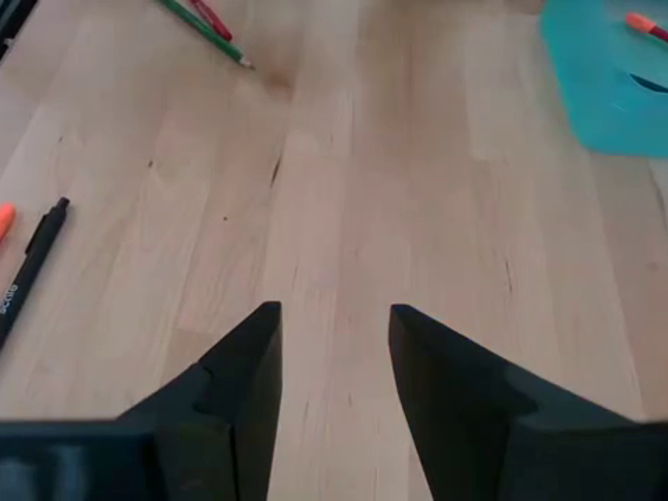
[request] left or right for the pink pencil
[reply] left
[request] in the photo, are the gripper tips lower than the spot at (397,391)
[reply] no
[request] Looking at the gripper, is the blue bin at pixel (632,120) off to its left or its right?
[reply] right
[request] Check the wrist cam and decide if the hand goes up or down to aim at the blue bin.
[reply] up
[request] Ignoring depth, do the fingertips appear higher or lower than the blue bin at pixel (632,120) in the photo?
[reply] lower
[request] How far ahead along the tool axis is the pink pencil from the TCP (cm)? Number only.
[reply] 17.9
